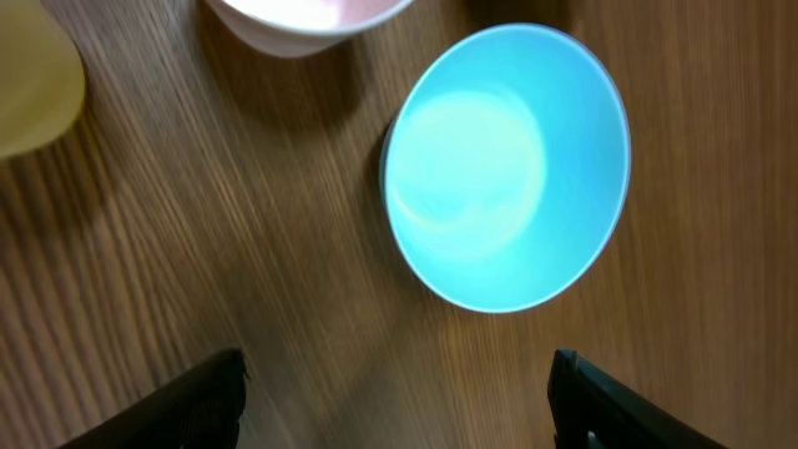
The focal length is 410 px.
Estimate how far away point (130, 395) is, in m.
0.180
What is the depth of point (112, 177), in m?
0.163
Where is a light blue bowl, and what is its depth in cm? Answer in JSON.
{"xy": [505, 151], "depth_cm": 22.1}
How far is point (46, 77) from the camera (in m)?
0.132
